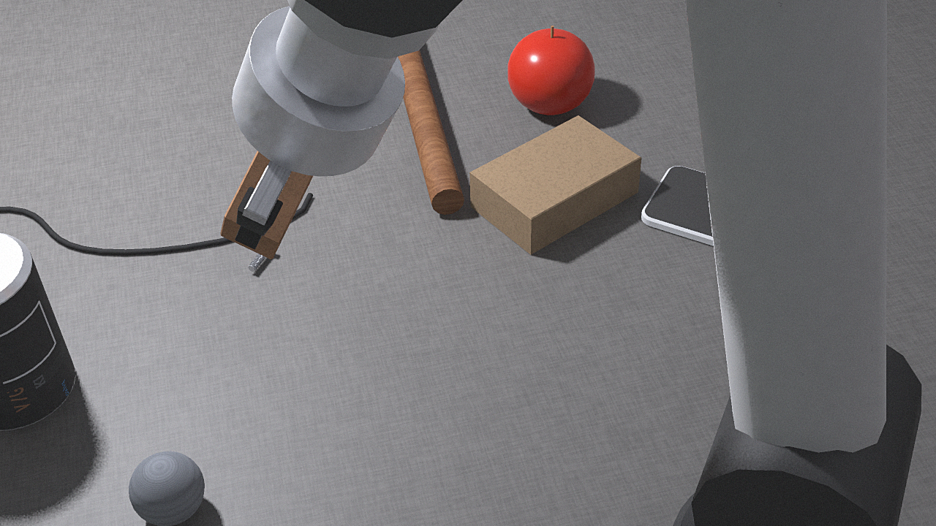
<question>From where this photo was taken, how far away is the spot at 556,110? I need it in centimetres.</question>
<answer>about 94.5 centimeters</answer>
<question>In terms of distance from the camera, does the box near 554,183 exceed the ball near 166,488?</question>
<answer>yes</answer>
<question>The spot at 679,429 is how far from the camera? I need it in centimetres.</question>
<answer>about 72.8 centimeters</answer>
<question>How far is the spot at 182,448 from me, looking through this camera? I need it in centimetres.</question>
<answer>about 72.7 centimeters</answer>
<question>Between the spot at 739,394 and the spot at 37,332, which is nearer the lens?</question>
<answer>the spot at 739,394</answer>
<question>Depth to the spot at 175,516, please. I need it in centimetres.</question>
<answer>about 66.4 centimeters</answer>
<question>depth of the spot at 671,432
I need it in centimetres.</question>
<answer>about 72.6 centimeters</answer>
